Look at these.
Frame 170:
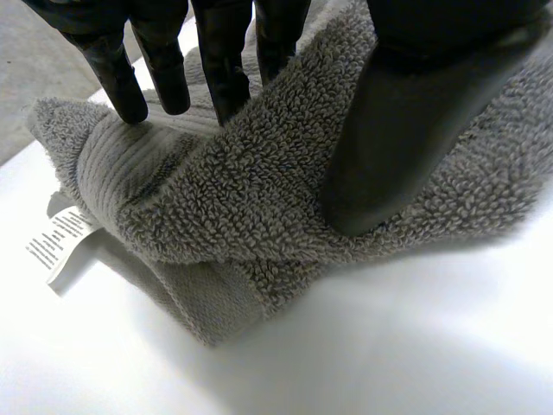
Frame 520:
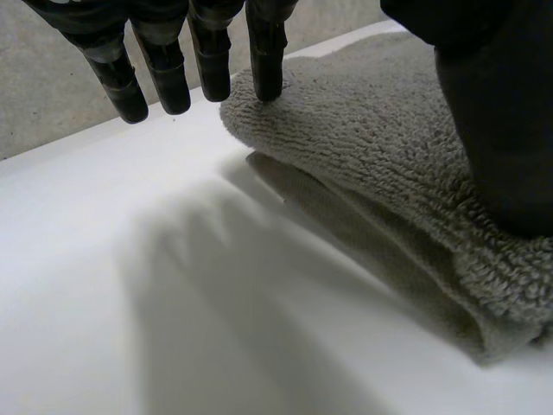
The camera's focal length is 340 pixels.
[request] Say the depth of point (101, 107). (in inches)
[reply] 23.5
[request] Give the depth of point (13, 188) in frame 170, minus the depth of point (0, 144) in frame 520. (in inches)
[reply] -6.0
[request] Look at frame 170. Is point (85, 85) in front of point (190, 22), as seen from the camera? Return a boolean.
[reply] true
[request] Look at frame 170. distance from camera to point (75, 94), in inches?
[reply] 19.9
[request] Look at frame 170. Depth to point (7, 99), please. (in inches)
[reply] 17.7
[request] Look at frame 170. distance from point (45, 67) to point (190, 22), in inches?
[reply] 9.9
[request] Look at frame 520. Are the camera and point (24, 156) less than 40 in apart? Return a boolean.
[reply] true
